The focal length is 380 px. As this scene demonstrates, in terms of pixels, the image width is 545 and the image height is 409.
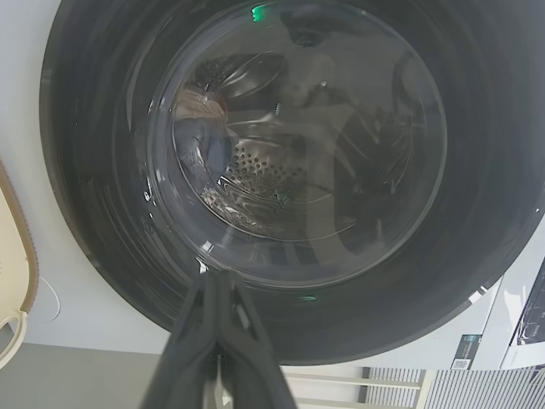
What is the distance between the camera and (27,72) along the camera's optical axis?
1.184 feet

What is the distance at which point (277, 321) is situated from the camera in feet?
1.42

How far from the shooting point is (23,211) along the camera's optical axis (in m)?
0.43

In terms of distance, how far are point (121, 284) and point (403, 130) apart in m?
0.34

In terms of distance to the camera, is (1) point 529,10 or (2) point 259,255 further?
(2) point 259,255

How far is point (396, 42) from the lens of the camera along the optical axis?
0.35 metres

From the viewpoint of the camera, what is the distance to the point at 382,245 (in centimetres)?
41.5

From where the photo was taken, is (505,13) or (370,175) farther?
(370,175)

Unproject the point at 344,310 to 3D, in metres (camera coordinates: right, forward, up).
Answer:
(0.078, 0.428, -0.117)

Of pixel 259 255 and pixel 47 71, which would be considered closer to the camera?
pixel 47 71

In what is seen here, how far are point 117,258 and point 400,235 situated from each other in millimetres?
298

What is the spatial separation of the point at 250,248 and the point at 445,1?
1.005ft

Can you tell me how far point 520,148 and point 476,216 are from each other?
7.1 centimetres

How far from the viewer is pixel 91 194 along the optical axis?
14.47 inches

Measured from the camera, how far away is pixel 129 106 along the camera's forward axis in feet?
1.14

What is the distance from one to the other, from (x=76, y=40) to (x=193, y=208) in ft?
0.69

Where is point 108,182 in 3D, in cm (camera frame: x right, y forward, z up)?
(-16.5, 36.7, 2.2)

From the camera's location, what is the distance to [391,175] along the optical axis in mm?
403

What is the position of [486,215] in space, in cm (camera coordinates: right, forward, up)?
(19.2, 36.6, -1.1)

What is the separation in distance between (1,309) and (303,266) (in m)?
0.36

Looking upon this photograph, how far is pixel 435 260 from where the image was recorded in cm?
39.6
